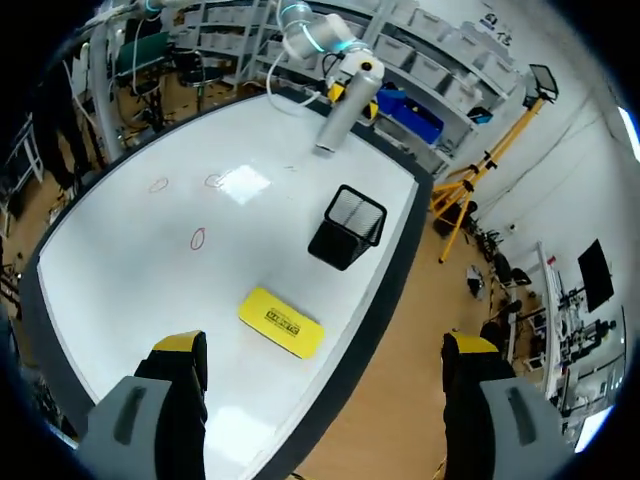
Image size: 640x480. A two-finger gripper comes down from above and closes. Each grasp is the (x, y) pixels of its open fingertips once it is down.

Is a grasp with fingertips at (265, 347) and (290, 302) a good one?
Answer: Yes

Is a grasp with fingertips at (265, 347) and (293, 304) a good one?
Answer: Yes

